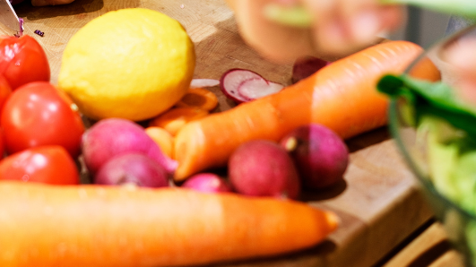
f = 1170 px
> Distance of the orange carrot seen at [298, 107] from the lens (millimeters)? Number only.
714
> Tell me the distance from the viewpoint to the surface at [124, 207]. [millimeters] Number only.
632
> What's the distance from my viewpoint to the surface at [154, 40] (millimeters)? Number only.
722
